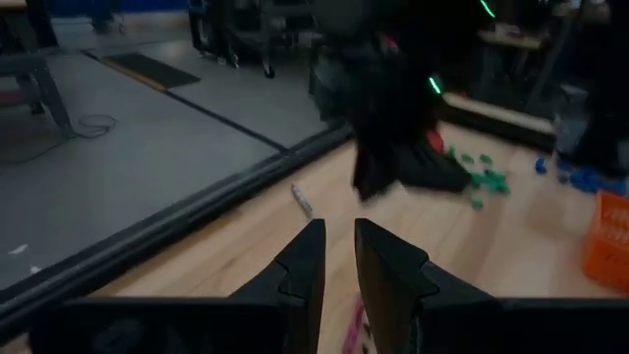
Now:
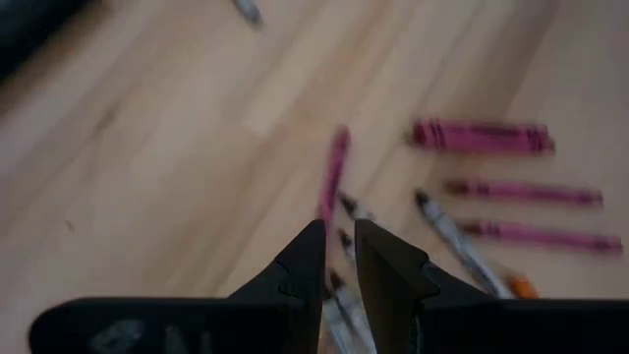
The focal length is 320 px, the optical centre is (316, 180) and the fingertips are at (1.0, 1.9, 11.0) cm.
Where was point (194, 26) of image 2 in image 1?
[284, 221]
